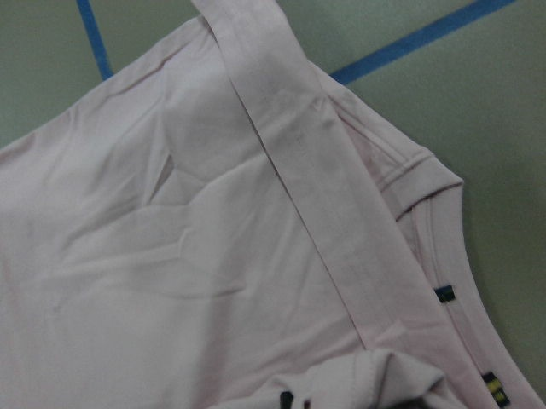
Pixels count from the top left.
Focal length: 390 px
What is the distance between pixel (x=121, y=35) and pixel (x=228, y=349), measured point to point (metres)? 0.228 m
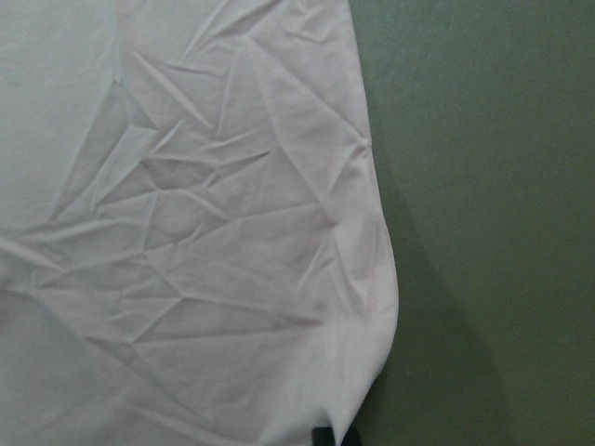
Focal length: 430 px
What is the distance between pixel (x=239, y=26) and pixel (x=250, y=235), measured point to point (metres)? 0.097 m
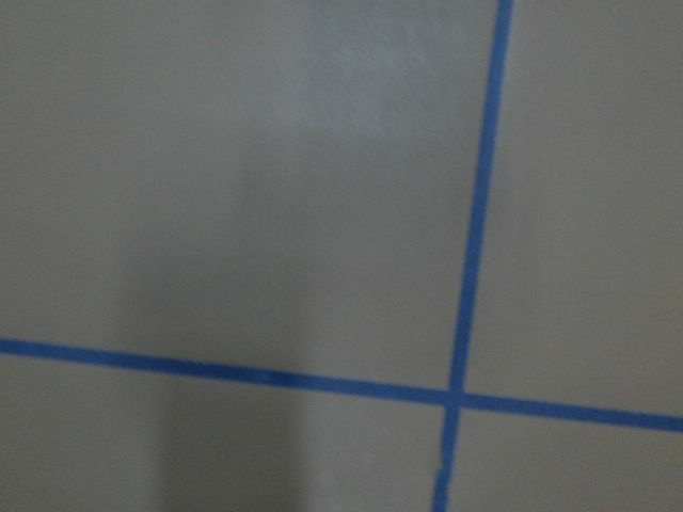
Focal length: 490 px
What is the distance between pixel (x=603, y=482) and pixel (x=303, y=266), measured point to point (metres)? 0.230 m
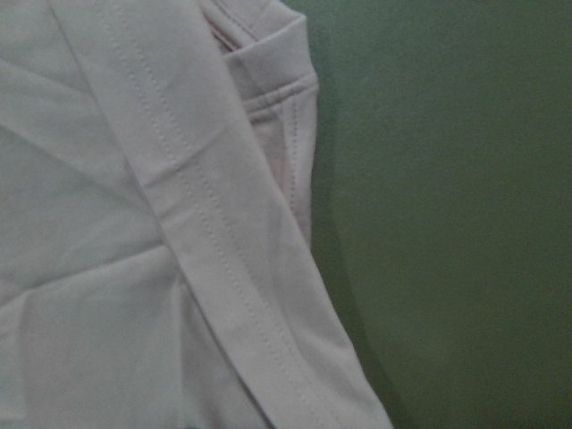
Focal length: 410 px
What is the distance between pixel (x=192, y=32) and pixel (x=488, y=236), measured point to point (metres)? 0.123 m
